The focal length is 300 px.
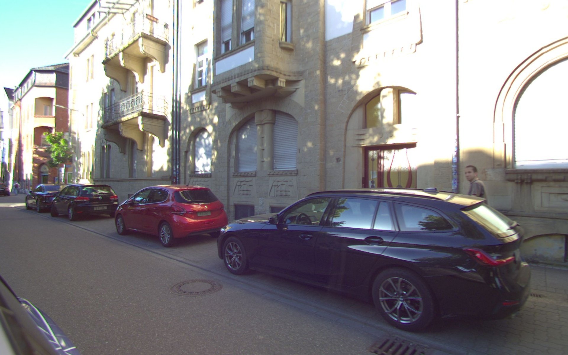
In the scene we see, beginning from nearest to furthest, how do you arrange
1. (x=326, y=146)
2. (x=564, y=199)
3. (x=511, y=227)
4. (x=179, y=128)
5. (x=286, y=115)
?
1. (x=511, y=227)
2. (x=564, y=199)
3. (x=326, y=146)
4. (x=286, y=115)
5. (x=179, y=128)

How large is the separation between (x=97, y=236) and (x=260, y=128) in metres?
5.93

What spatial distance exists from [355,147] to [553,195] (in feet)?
13.3

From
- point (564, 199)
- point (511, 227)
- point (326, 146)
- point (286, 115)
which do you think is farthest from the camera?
point (286, 115)

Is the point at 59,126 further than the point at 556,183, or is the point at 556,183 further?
the point at 59,126

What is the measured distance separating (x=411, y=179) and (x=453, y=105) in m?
1.88

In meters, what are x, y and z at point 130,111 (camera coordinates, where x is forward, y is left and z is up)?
(16.68, 8.45, 3.57)

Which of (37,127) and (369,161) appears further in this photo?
(37,127)

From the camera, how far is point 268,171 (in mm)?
9582

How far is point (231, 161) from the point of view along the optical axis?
10.8 m

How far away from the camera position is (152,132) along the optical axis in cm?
1357

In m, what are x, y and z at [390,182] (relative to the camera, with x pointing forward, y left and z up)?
(7.60, -2.86, -0.15)

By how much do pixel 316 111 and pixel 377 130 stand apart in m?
1.76

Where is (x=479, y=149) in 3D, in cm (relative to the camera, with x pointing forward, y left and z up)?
(598, -404, 53)

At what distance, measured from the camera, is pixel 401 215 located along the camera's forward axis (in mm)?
3354

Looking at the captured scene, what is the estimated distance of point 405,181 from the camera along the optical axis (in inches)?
290

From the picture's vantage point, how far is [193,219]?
23.2ft

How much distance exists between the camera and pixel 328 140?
8325mm

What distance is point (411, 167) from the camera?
7269 millimetres

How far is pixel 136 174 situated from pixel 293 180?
1078 centimetres

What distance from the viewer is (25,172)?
3945cm

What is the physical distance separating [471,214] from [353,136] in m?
5.24

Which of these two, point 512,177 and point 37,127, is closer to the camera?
point 512,177
